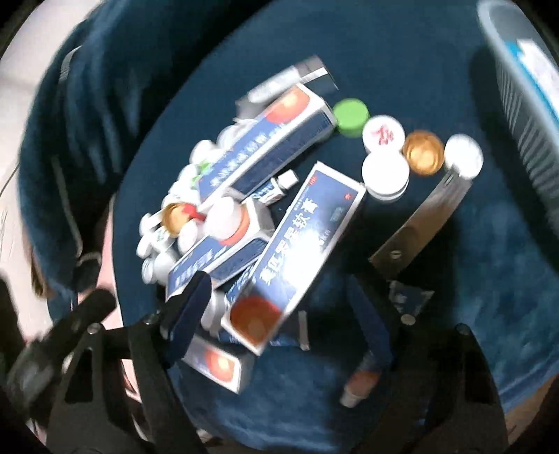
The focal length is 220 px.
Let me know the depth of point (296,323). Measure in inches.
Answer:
Approx. 5.8 in.
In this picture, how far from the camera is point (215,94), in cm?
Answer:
Approx. 25.1 cm.
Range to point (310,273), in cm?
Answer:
Approx. 12.5 cm.
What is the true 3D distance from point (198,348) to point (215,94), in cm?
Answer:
Approx. 31.2 cm.
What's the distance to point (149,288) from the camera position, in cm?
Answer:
Approx. 27.0 cm.
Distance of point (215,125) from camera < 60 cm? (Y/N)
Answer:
Y.
